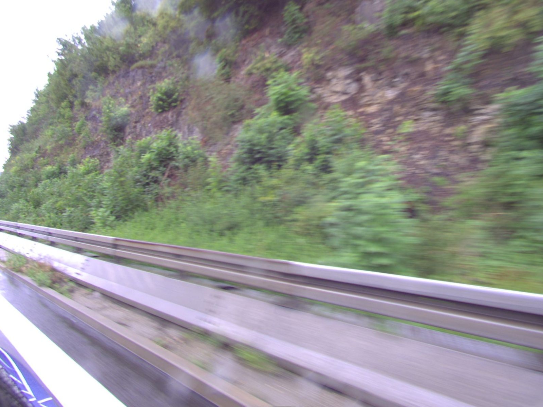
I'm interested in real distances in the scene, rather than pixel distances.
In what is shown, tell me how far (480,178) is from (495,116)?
2.46m

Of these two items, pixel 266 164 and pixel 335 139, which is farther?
pixel 266 164

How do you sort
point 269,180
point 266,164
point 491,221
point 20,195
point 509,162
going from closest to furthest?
point 491,221 → point 509,162 → point 269,180 → point 266,164 → point 20,195

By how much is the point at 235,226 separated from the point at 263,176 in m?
2.40

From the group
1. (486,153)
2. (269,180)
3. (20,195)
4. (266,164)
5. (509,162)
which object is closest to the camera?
(509,162)

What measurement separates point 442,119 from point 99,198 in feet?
41.1

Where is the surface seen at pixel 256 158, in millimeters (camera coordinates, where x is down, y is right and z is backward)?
(-1244, -415, -9734)

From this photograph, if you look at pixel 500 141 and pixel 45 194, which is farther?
pixel 45 194

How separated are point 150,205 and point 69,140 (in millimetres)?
21167

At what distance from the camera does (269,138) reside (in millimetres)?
9357

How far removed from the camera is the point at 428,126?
8.42 metres

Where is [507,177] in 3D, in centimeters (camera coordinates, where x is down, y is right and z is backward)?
(-43, 403, -561)

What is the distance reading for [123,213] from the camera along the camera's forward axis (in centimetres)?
1291

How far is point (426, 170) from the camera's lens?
737cm

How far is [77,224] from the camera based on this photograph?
43.5 ft

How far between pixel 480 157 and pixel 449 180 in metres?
0.77

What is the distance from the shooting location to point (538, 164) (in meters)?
4.84

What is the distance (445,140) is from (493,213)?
267cm

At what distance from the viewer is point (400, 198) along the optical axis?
727 centimetres

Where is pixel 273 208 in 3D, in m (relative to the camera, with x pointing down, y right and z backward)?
(0.09, 0.04, -7.08)

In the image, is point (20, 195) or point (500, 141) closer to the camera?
point (500, 141)

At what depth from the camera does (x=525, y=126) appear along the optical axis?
241 inches

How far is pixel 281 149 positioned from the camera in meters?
9.37
